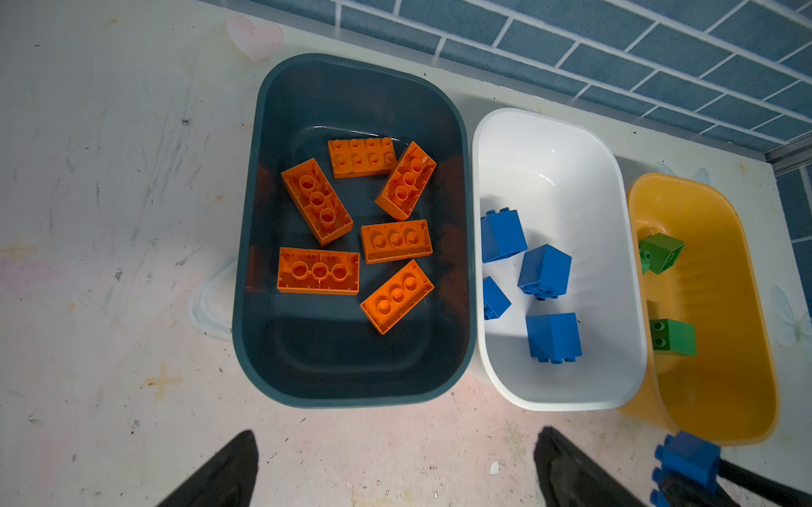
Query: How far sideways must you move the gripper to be aligned with the teal tub at pixel (343, 350) (cm)? Use a full sentence.
Result: The lateral offset of the teal tub at pixel (343, 350) from the gripper fingertips is 4.3 cm to the left.
Query: Report the distance the teal tub at pixel (343, 350) lies ahead of the fingertips along the gripper's heading. Report lengths in cm. Use a full sentence.
Result: The remaining forward travel before the fingers are even with the teal tub at pixel (343, 350) is 13.0 cm.
